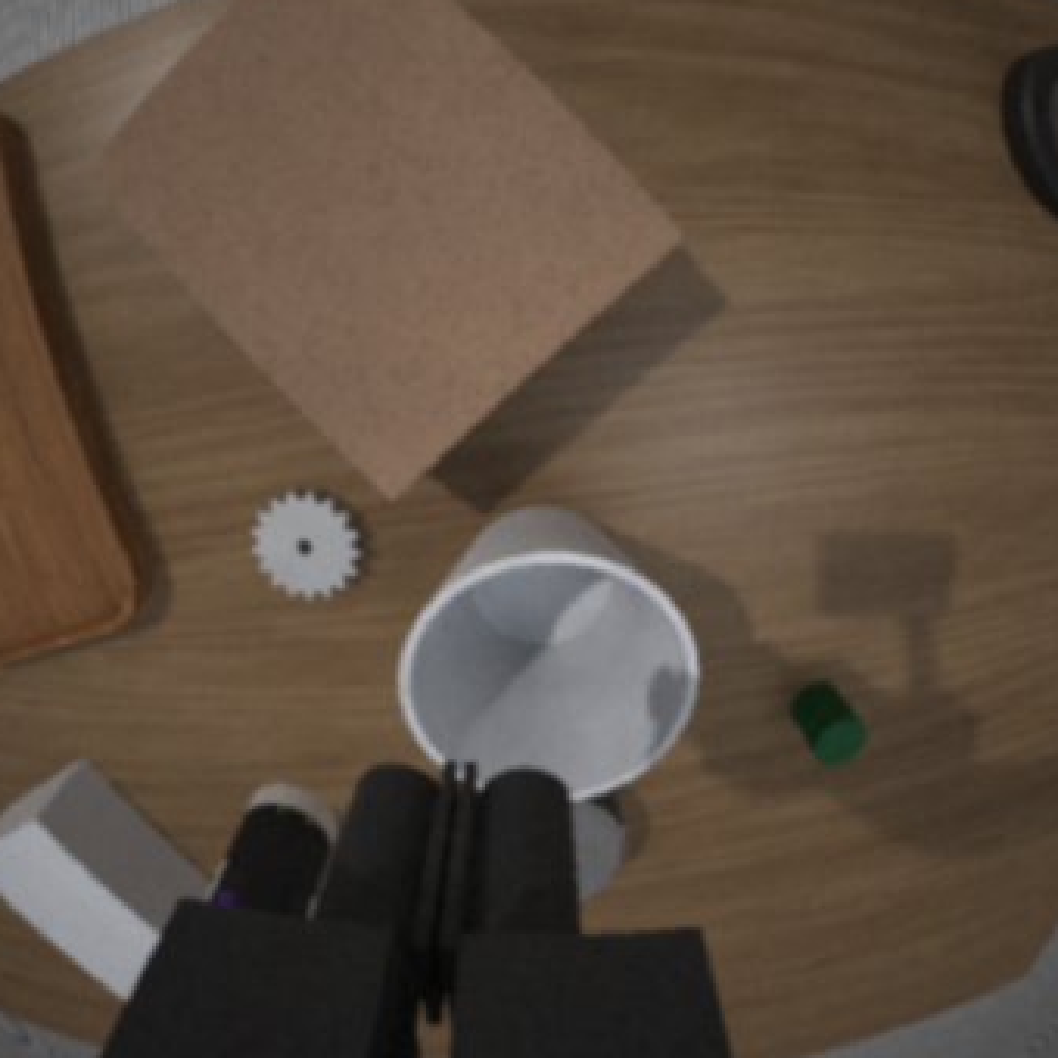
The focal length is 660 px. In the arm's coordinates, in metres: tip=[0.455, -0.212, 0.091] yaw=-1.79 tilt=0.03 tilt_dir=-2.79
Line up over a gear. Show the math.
Gear: at (315, 527)
Where the gripper would land: (488, 571)
Error right in the image ≈ -0.074 m
Error up in the image ≈ -0.014 m, after correcting for the viewing angle (in raw pixels, the point is above the landing spot)
Image right, in the arm's axes = (cos(yaw), sin(yaw)) = (cos(-1.79), sin(-1.79)) = (-0.217, -0.976)
Image up, in the arm's axes = (-sin(yaw), cos(yaw)) = (0.976, -0.217)
Move = error right · image right + error up · image up = -0.074 · (-0.217, -0.976) + (-0.014) · (0.976, -0.217) = (0.002, 0.075) m
Goal = tip + move = (0.455, -0.212) + (0.002, 0.075) = (0.457, -0.137) m
Length of the move = √(0.002² + 0.075²) = 0.075 m
Lined up to begin with (within 0.02 m)? 0.075 ≥ 0.02, so no
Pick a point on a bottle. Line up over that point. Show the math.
Bottle: at (278, 854)
Where the gripper would land: (488, 571)
Error right in the image ≈ -0.105 m
Error up in the image ≈ -0.164 m
Image right, in the arm's axes = (cos(yaw), sin(yaw)) = (cos(-1.79), sin(-1.79)) = (-0.217, -0.976)
Image up, in the arm's axes = (-sin(yaw), cos(yaw)) = (0.976, -0.217)
Move = error right · image right + error up · image up = -0.105 · (-0.217, -0.976) + (-0.164) · (0.976, -0.217) = (-0.137, 0.138) m
Goal = tip + move = (0.455, -0.212) + (-0.137, 0.138) = (0.318, -0.074) m
Length of the move = √((-0.137)² + 0.138²) = 0.194 m
Lined up to begin with (within 0.02 m)? 0.194 ≥ 0.02, so no
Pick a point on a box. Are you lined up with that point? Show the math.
Box: at (378, 200)
Where the gripper would land: (488, 571)
Error right in the image ≈ -0.034 m
Error up in the image ≈ 0.104 m
Image right, in the arm's axes = (cos(yaw), sin(yaw)) = (cos(-1.79), sin(-1.79)) = (-0.217, -0.976)
Image up, in the arm's axes = (-sin(yaw), cos(yaw)) = (0.976, -0.217)
Move = error right · image right + error up · image up = -0.034 · (-0.217, -0.976) + 0.104 · (0.976, -0.217) = (0.109, 0.011) m
Goal = tip + move = (0.455, -0.212) + (0.109, 0.011) = (0.564, -0.201) m
Length of the move = √(0.109² + 0.011²) = 0.110 m
Lined up (within 0.02 m)? 0.110 ≥ 0.02, so no
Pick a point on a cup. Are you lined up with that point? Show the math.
Cup: at (549, 658)
Where the gripper would land: (488, 571)
Error right in the image ≈ 0.021 m
Error up in the image ≈ -0.071 m
Image right, in the arm's axes = (cos(yaw), sin(yaw)) = (cos(-1.79), sin(-1.79)) = (-0.217, -0.976)
Image up, in the arm's axes = (-sin(yaw), cos(yaw)) = (0.976, -0.217)
Move = error right · image right + error up · image up = 0.021 · (-0.217, -0.976) + (-0.071) · (0.976, -0.217) = (-0.074, -0.005) m
Goal = tip + move = (0.455, -0.212) + (-0.074, -0.005) = (0.381, -0.217) m
Length of the move = √((-0.074)² + (-0.005)²) = 0.074 m
Lined up (within 0.02 m)? 0.074 ≥ 0.02, so no
